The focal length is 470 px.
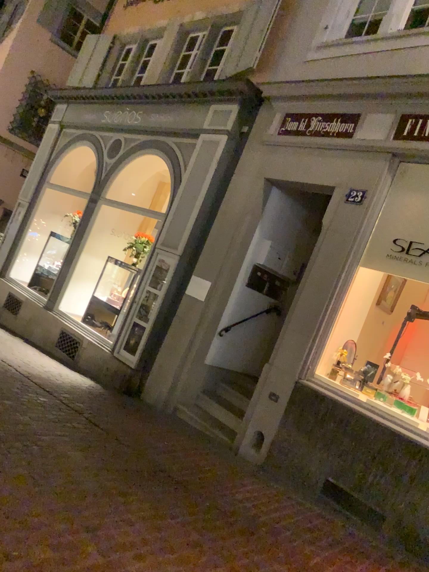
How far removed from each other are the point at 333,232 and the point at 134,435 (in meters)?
2.85

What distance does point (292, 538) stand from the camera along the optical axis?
3.34 metres

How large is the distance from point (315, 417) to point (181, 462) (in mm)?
1308

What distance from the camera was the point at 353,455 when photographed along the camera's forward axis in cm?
413

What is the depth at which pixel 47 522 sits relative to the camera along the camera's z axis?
2447 millimetres

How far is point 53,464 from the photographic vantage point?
3189mm

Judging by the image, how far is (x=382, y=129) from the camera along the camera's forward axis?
4.82m

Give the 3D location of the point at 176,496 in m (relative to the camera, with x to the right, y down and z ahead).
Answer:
(-0.27, 1.56, 3.41)

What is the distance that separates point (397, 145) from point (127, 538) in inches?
162

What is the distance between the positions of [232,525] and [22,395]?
2386 mm

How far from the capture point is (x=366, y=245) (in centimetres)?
475

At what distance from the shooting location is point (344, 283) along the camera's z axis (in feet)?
15.7

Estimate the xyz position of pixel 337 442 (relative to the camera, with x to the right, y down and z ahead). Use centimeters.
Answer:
(111, 146, 425)

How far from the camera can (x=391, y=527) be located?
375 centimetres

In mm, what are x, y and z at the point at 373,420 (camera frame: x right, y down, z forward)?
(1378, 1213, 4098)

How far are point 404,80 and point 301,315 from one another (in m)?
2.50

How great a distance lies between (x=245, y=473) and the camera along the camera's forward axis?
4395 mm
